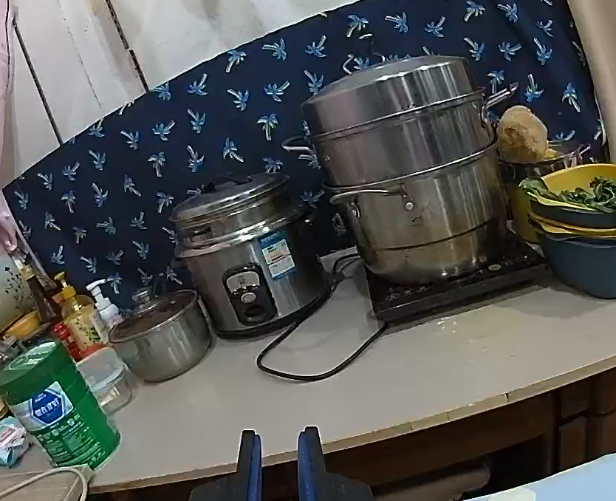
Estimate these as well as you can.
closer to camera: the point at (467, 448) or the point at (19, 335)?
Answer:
point at (467, 448)
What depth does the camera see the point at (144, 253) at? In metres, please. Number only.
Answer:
1.104
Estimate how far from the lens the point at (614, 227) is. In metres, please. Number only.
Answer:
0.487
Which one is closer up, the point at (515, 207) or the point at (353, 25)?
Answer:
point at (515, 207)
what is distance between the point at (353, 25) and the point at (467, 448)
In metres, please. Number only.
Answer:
0.829
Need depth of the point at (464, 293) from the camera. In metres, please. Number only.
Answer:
0.654
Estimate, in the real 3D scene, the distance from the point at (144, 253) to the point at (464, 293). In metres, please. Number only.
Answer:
0.786
